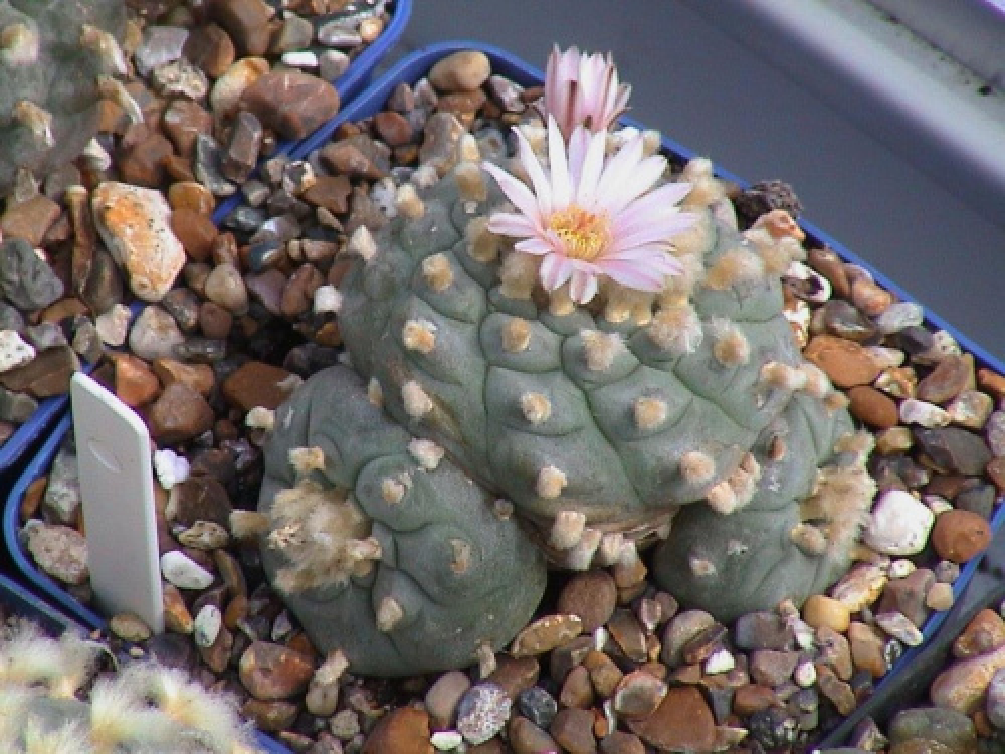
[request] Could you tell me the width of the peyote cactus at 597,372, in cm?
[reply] around 8.9 centimetres
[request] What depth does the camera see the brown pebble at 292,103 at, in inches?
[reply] around 16.0 inches
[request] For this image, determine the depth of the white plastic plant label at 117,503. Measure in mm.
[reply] around 326 millimetres
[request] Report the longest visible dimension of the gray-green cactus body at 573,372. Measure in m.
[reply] around 0.077 metres
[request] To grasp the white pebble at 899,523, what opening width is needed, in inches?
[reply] around 0.4 inches
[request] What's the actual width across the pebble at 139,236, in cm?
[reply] around 1.2 centimetres
